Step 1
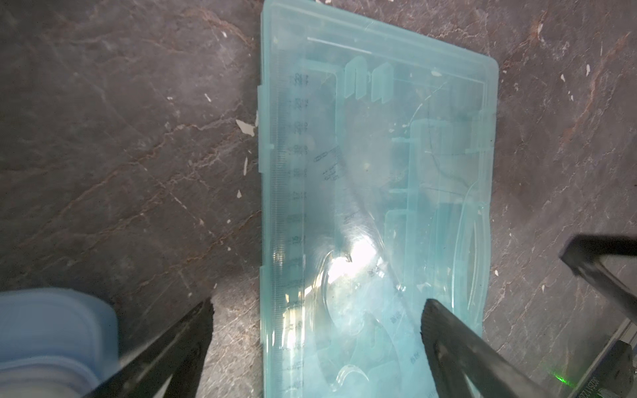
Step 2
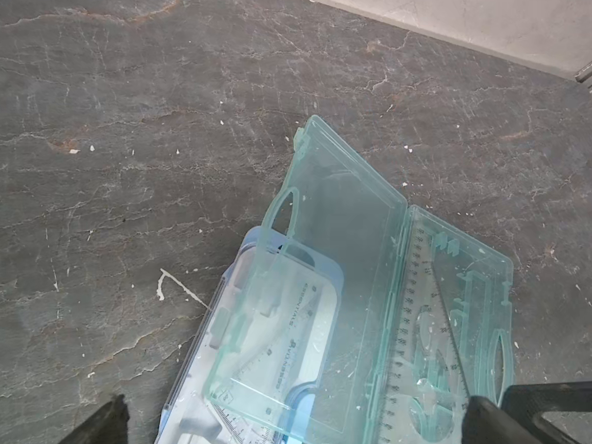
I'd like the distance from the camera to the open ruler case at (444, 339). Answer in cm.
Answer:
35.8 centimetres
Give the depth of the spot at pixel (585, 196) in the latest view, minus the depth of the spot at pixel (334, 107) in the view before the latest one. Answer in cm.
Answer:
41.7 centimetres
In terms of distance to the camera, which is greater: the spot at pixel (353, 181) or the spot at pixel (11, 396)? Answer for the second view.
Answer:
The spot at pixel (353, 181)
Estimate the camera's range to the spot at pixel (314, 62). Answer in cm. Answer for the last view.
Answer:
44.5 centimetres
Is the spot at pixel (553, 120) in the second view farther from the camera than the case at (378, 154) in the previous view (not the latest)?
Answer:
Yes
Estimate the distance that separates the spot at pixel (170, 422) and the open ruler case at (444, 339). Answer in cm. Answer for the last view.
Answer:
27.2 centimetres
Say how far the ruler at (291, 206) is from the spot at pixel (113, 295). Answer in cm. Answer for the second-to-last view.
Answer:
8.0 centimetres
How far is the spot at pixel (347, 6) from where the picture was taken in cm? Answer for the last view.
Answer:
51.2 centimetres
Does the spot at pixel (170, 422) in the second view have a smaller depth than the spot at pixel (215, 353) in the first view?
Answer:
No
